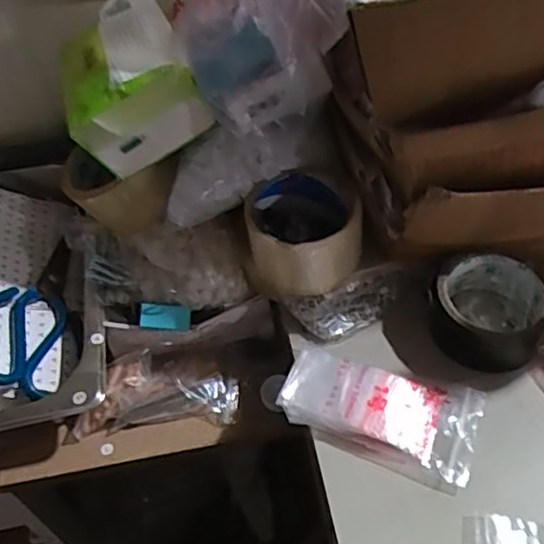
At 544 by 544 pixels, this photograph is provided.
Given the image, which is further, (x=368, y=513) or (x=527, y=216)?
(x=527, y=216)

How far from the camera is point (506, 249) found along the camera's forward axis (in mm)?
492

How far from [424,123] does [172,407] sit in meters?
0.319

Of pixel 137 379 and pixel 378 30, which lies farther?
pixel 137 379

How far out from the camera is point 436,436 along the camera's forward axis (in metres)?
0.409

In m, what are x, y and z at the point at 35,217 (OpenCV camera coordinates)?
(-0.264, -0.061, 0.678)

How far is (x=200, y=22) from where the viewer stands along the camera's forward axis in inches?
18.50

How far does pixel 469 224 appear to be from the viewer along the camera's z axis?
0.450m

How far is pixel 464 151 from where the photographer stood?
405 millimetres

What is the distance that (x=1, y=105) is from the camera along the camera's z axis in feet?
2.117

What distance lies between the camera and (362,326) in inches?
19.35

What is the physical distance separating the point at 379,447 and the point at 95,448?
25.3cm

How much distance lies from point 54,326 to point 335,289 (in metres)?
0.270

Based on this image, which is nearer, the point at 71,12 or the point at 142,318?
the point at 142,318

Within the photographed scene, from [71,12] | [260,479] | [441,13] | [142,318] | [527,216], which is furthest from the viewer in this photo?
[260,479]

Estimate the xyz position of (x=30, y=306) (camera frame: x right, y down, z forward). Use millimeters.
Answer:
(-223, 32, 561)

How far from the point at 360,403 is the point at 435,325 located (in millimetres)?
95

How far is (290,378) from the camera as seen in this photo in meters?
0.454

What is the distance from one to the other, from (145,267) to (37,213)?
21.4 centimetres

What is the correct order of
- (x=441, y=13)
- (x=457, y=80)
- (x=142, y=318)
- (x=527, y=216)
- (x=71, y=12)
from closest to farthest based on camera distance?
(x=441, y=13), (x=457, y=80), (x=527, y=216), (x=142, y=318), (x=71, y=12)

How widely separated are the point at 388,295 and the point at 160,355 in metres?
0.214

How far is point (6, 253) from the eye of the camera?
1.970 ft

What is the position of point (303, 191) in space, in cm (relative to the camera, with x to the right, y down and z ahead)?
(2.7, -6.7, 49.4)
